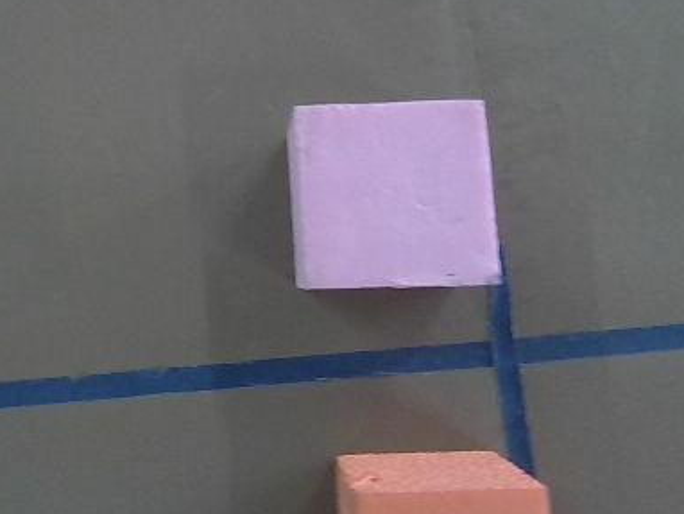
Query: Width across the light pink-lilac block at (393, 194), please. A rough figure will do. Tell me briefly.
Result: Approximately 6 centimetres.
